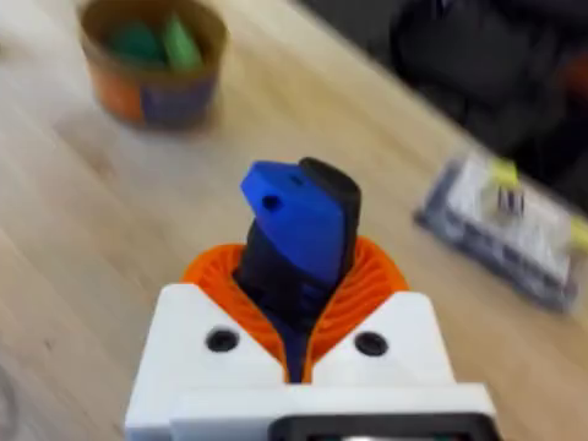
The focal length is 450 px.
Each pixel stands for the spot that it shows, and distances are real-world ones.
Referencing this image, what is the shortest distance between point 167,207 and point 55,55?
240 mm

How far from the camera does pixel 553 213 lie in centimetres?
54.2

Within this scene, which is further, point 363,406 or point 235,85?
point 235,85

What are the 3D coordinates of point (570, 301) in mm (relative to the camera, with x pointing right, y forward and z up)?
(313, 518, -93)

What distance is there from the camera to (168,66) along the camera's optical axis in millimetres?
497

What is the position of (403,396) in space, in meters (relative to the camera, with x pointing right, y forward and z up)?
(0.026, 0.109, -0.042)

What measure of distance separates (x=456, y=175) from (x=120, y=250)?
38.8 cm

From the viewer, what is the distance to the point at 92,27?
45.9 centimetres

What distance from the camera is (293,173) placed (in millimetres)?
173

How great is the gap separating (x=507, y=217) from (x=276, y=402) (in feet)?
1.59

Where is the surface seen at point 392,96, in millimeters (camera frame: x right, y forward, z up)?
(136, 623, 173)

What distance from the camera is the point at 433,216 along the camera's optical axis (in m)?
0.53

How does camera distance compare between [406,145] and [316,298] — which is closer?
[316,298]

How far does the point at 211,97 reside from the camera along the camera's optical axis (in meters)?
0.52

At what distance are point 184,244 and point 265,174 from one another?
0.28 metres

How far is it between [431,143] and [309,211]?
47.8 centimetres

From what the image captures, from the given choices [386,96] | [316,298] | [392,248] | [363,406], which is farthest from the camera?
[386,96]

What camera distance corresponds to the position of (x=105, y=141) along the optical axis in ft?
1.54

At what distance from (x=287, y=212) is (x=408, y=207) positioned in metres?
0.39

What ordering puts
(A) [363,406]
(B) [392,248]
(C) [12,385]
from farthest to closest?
(B) [392,248] → (C) [12,385] → (A) [363,406]

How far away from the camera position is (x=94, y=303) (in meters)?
0.39

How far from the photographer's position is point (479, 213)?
1.696 feet

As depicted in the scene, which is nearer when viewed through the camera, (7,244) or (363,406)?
(363,406)
